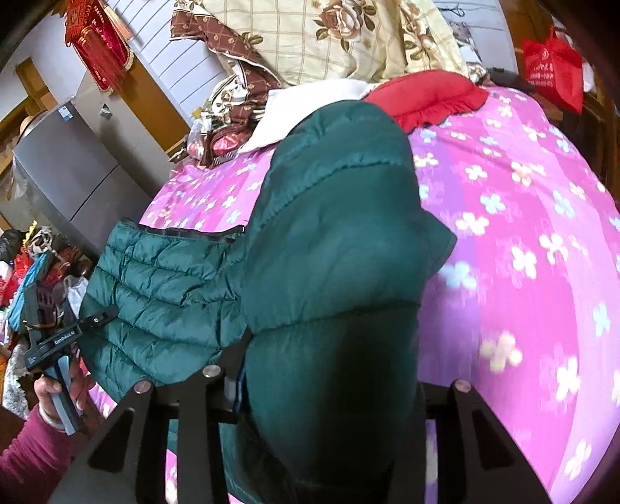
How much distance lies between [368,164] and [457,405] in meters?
0.09

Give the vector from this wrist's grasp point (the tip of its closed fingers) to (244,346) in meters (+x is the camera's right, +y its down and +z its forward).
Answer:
(-0.024, -0.004, -0.038)

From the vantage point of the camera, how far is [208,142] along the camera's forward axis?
0.90m

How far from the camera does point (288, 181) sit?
0.10 metres

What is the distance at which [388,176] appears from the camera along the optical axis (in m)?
0.08

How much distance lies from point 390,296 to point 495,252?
0.23m

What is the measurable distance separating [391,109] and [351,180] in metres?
0.48

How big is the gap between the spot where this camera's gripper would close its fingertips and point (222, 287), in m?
0.10

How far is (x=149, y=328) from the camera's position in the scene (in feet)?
0.72

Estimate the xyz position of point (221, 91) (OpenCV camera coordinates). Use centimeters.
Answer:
(-34.9, -77.7, 81.5)

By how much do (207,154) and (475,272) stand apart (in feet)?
3.46

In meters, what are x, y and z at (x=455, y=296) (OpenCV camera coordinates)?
(0.155, 0.032, 0.199)

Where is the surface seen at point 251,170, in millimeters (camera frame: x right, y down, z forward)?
(-132, -259, 609)

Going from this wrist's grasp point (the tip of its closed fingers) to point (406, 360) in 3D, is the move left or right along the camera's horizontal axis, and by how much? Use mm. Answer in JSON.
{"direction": "right", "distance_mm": 31}

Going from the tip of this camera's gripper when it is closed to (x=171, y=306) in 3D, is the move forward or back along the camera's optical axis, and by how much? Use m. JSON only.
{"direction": "forward", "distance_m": 0.096}

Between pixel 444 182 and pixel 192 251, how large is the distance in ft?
1.19

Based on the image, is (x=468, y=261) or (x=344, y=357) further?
(x=468, y=261)

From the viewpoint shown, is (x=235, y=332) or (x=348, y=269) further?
(x=235, y=332)

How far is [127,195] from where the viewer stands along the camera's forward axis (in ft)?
4.14

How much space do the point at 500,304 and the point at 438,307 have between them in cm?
6.9

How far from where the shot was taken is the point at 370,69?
63.6 centimetres

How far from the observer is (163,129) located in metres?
1.17

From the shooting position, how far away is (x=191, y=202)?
2.312ft

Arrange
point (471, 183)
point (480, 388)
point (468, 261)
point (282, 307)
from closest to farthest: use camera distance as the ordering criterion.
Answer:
point (282, 307) → point (480, 388) → point (468, 261) → point (471, 183)

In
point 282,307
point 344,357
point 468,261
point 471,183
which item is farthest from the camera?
point 471,183

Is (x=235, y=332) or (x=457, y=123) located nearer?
(x=235, y=332)

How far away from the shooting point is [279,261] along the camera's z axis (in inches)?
3.52
